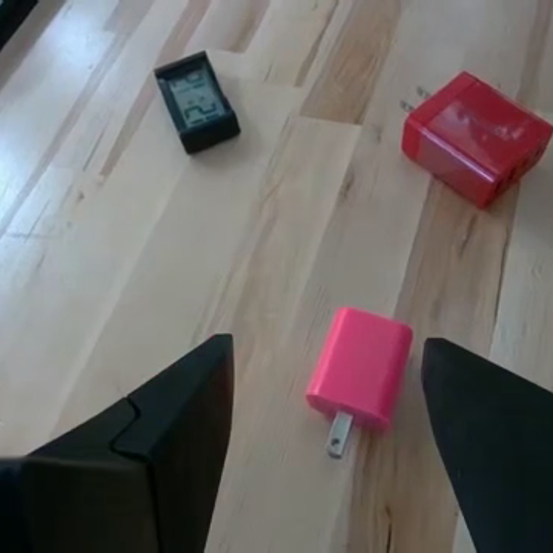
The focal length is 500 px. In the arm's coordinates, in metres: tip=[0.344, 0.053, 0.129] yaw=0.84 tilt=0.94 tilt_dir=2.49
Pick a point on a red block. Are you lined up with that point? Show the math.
Red block: at (481, 137)
Where the gripper would land, going straight down: (338, 481)
Gap right in the picture ≈ 0.077 m
Gap up in the picture ≈ 0.144 m
Picture right, in the arm's axes = (cos(yaw), sin(yaw)) = (cos(0.84), sin(0.84)) = (0.667, 0.745)
Picture up, in the arm's axes = (-sin(yaw), cos(yaw)) = (-0.745, 0.667)
Move = gap right * picture right + gap up * picture up = 0.077 * (0.667, 0.745) + 0.144 * (-0.745, 0.667) = (-0.056, 0.153) m
New position = tip + move = (0.344, 0.053) + (-0.056, 0.153) = (0.288, 0.206) m
Distance to move = sqrt((-0.056)^2 + 0.153^2) = 0.163 m
Lined up (within 0.02 m)? 0.163 >= 0.02, so no
